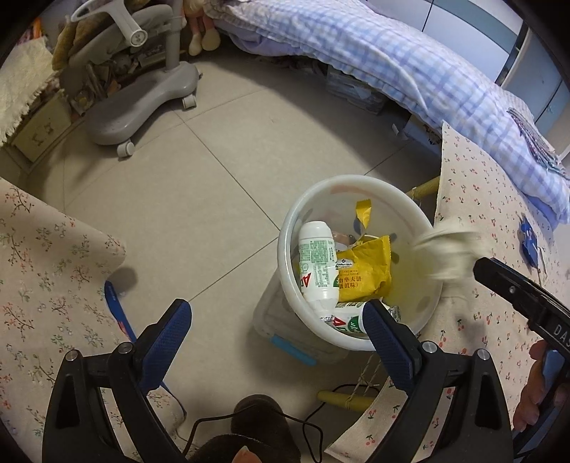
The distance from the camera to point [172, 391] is 37.8 centimeters.
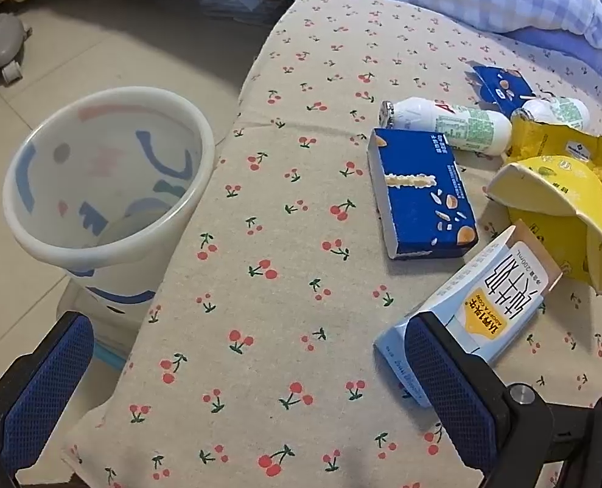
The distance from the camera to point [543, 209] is 20.9 centimeters.
